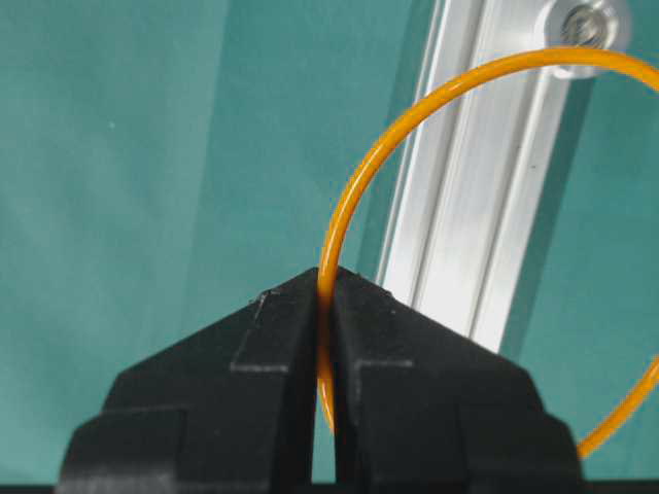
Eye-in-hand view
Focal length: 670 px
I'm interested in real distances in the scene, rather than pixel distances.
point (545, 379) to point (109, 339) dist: 22.3 cm
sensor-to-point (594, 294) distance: 33.6 cm
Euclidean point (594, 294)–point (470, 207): 9.3 cm
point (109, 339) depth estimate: 33.1 cm
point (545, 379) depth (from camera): 34.6 cm
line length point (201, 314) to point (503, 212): 15.2 cm
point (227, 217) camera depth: 31.9 cm
